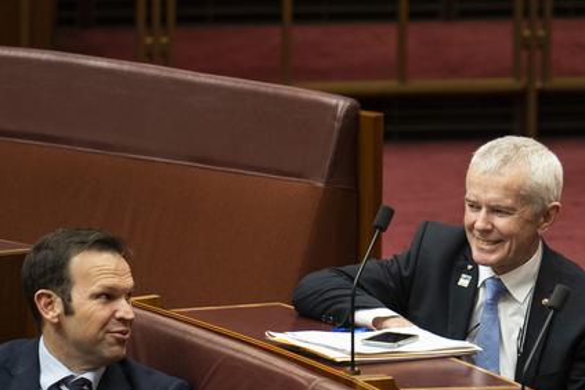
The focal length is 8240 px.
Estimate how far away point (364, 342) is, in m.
13.964
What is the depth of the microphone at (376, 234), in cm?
1389.9
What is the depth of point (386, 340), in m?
13.977
